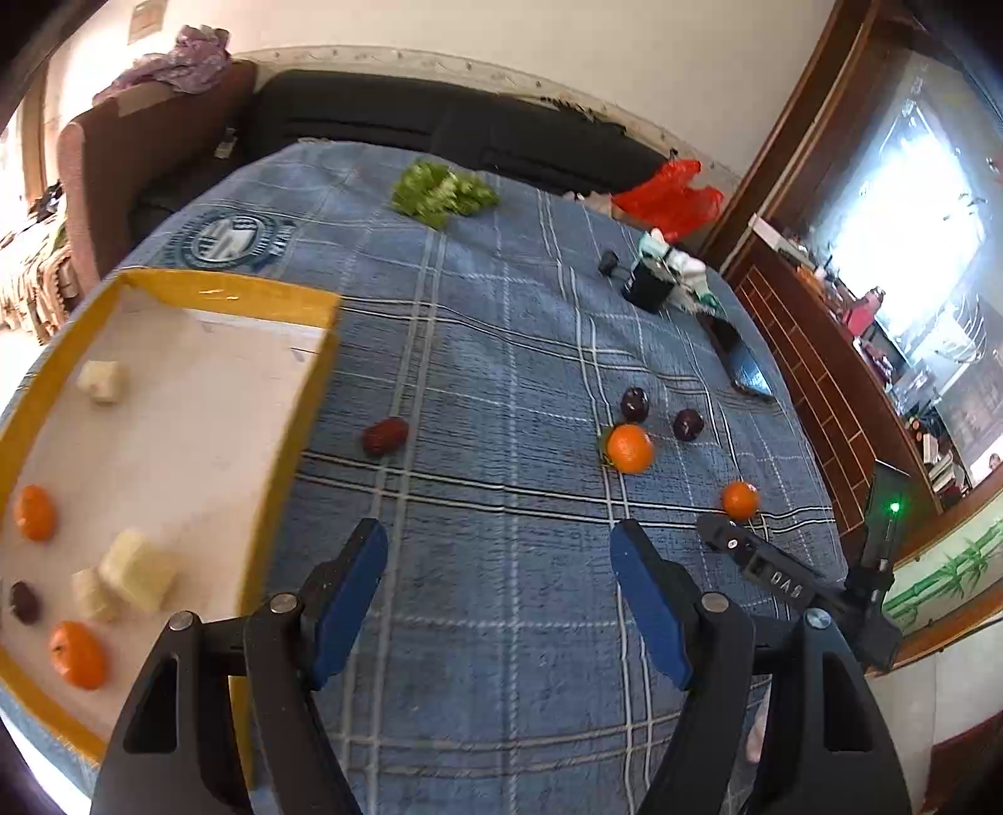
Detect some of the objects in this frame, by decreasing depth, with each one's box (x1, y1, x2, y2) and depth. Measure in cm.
1. red plastic bag: [612, 159, 724, 243]; 99.2 cm
2. green lettuce: [391, 159, 499, 229]; 45.2 cm
3. black cup: [622, 256, 675, 313]; 42.6 cm
4. black smartphone: [696, 312, 775, 402]; 42.0 cm
5. dark red grape: [673, 408, 705, 442]; 31.1 cm
6. dark red grape: [621, 387, 649, 423]; 30.3 cm
7. red date: [362, 417, 409, 457]; 22.1 cm

